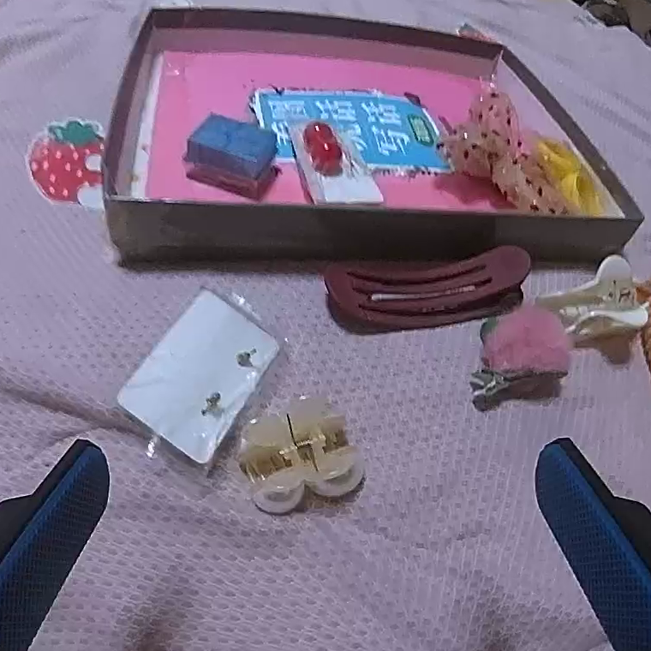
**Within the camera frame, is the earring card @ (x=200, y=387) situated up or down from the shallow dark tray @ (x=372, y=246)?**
down

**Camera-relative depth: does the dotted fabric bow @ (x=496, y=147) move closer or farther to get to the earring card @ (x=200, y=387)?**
closer

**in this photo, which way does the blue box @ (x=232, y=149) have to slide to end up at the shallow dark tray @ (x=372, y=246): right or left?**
right

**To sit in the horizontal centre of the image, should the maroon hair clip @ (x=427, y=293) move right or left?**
left

